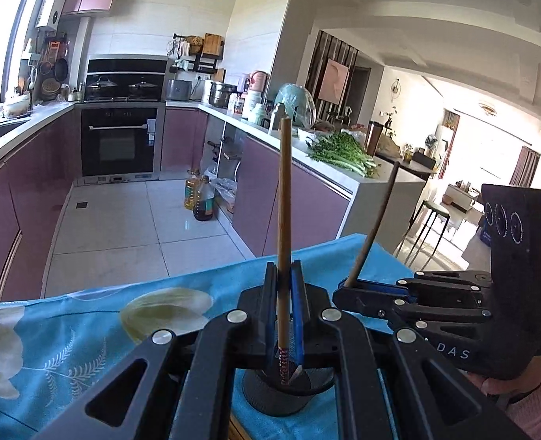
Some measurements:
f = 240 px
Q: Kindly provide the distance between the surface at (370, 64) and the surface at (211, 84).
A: About 3.181 meters
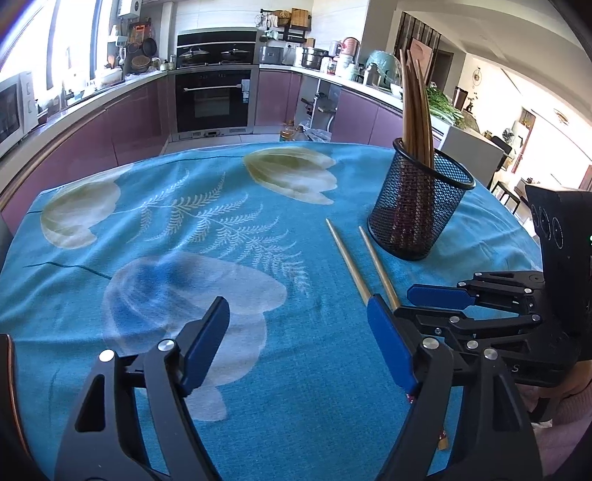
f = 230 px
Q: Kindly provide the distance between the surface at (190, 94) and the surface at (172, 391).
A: About 2.335 meters
